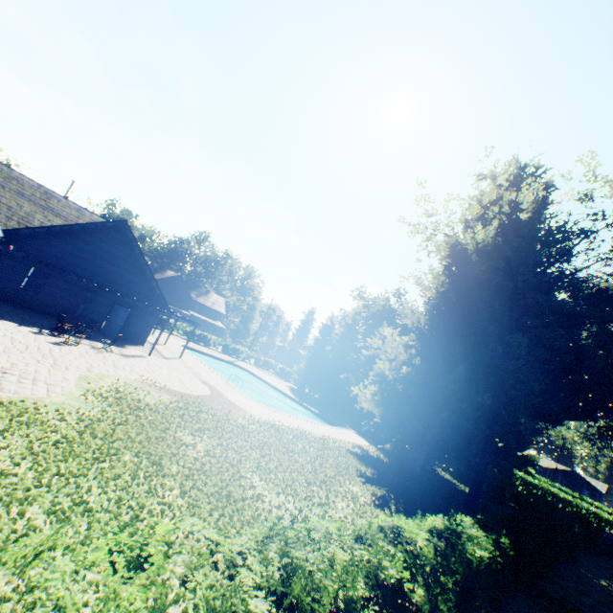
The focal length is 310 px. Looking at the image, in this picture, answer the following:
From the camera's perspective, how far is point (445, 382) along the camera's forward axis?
17953mm

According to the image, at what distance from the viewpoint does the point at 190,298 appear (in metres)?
79.7

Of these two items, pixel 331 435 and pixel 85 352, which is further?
pixel 331 435

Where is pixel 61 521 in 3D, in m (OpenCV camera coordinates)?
(-3.94, 3.46, 4.93)

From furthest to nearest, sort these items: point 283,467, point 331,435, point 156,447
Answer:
1. point 331,435
2. point 283,467
3. point 156,447

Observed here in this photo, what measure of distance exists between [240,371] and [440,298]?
27992 millimetres

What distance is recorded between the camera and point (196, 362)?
2722cm

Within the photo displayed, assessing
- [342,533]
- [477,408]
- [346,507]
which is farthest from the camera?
[477,408]

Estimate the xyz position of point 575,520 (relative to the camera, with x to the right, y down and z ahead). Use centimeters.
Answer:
(1638, 1305, 1869)

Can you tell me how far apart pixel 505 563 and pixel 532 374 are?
13353 mm

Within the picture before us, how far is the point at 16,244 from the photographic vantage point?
18.3 meters

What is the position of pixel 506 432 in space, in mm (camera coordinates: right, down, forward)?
(11239, 7089, 17250)

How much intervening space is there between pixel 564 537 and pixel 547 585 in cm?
488

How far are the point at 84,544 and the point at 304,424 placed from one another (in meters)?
17.2

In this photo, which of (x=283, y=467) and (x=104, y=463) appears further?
(x=283, y=467)

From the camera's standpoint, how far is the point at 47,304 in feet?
64.3

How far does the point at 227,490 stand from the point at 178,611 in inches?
146

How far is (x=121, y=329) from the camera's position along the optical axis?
882 inches

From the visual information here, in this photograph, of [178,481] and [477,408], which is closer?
[178,481]

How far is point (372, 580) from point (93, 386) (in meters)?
11.2

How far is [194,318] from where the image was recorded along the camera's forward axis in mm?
76125

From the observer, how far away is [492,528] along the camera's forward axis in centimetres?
877

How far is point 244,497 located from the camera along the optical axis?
8078 mm
